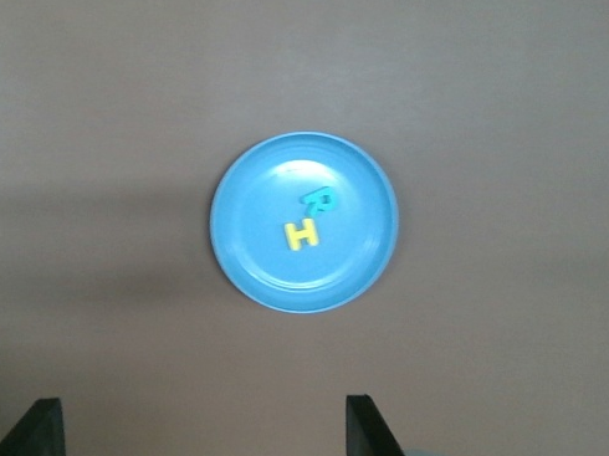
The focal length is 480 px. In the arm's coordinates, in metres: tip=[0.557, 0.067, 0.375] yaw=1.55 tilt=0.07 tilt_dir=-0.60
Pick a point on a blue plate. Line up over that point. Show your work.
Blue plate: pixel (241, 245)
Going straight down, the gripper lands at: (237, 224)
Offset right in the picture ≈ 0.004 m
Offset up in the picture ≈ -0.024 m
Picture right, in the arm's axes = (cos(yaw), sin(yaw)) = (cos(1.55), sin(1.55)) = (0.021, 1.000)
Picture up, in the arm's axes = (-sin(yaw), cos(yaw)) = (-1.000, 0.021)
Move = offset right * picture right + offset up * picture up = 0.004 * (0.021, 1.000) + (-0.024) * (-1.000, 0.021) = (0.024, 0.003) m
Goal = tip + move = (0.557, 0.067) + (0.024, 0.003) = (0.581, 0.070) m
Distance to move = sqrt(0.024^2 + 0.003^2) = 0.024 m
Lined up before the move (within 0.02 m)? 0.024 >= 0.02, so no
